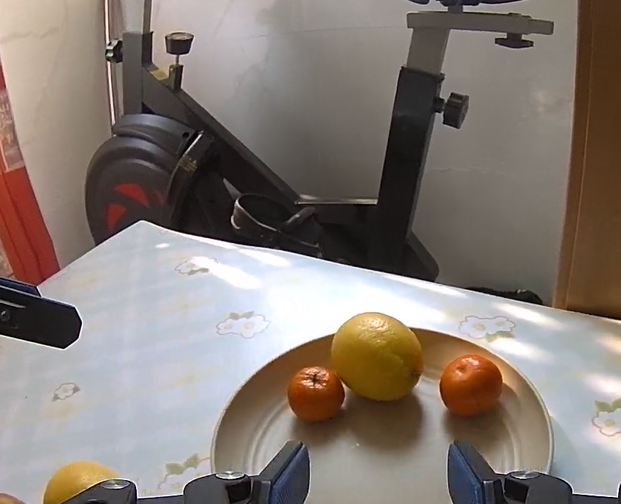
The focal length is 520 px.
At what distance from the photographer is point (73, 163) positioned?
4.167 feet

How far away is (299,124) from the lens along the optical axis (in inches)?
46.99

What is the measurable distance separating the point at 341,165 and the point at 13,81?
2.693 ft

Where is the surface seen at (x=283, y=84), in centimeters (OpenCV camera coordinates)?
(-6.8, -38.4, 116.4)

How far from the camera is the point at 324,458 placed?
297 mm

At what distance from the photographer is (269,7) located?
43.02 inches

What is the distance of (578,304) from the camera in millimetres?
430

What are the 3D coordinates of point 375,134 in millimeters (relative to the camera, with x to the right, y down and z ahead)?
(134, -255, 1113)

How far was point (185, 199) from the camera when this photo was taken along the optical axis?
101.6cm

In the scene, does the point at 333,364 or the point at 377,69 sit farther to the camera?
the point at 377,69

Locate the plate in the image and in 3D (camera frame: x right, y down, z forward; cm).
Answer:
(515, 436), at (12.0, 10.7, 28.0)

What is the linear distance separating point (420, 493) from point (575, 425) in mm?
114

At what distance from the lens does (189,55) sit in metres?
1.246

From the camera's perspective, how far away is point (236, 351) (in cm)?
41.1

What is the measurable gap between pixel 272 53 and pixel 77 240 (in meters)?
0.683

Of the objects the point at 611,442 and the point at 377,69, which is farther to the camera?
the point at 377,69

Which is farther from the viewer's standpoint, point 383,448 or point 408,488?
point 383,448

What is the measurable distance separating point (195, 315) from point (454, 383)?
0.252 m
